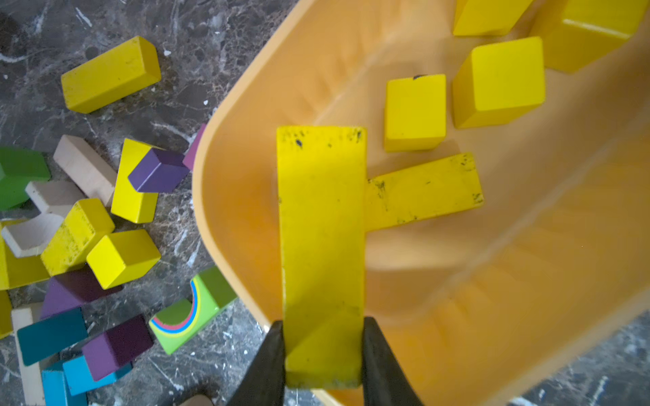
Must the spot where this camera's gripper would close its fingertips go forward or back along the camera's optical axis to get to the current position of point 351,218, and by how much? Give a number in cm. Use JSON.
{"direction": "back", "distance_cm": 1.9}

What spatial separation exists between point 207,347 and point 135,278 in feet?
0.275

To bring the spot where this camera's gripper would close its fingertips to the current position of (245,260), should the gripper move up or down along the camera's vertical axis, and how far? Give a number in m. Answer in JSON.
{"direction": "up", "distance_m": 0.022}

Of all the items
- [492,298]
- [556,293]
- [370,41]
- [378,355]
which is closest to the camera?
[378,355]

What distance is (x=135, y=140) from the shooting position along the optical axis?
18.7 centimetres

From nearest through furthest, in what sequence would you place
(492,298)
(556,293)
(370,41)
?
(556,293) → (492,298) → (370,41)

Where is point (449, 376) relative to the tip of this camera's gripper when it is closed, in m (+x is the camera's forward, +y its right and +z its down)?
(0.006, 0.055, 0.022)

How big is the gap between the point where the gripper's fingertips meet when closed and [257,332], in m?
0.110

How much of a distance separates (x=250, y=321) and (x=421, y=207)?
0.152 m

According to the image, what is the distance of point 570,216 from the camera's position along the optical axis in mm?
116

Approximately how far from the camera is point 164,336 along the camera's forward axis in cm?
16.5

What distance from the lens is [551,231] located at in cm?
11.9

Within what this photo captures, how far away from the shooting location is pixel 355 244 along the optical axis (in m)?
0.078

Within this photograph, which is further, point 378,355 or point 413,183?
point 413,183

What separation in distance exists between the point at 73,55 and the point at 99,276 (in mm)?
200

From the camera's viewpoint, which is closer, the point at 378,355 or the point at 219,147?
the point at 378,355

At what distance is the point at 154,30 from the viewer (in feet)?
0.643

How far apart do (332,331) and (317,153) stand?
0.059 metres

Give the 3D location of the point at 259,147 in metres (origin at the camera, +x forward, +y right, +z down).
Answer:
(0.141, -0.040, -0.031)

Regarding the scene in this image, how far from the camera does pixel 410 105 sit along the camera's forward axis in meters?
0.121

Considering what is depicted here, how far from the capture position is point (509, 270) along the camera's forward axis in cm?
12.1

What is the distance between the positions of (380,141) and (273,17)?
12.1cm

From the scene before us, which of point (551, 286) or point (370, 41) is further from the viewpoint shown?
point (370, 41)

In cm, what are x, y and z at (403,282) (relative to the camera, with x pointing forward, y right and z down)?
(15.0, 5.2, 5.0)

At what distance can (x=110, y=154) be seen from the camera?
0.691 ft

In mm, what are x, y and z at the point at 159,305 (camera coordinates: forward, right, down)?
(202, -146, 86)

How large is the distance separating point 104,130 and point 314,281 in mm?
255
